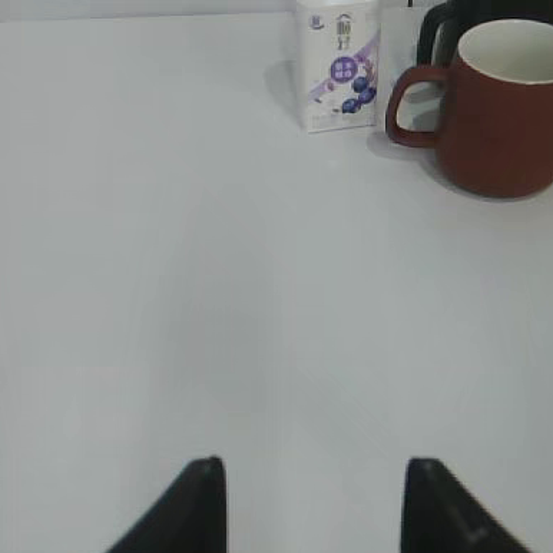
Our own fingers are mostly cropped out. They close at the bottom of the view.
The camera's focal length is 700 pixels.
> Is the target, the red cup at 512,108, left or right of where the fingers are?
Right.
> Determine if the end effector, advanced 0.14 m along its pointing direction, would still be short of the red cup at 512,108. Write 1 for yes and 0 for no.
1
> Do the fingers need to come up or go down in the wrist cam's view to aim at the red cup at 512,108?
Up.
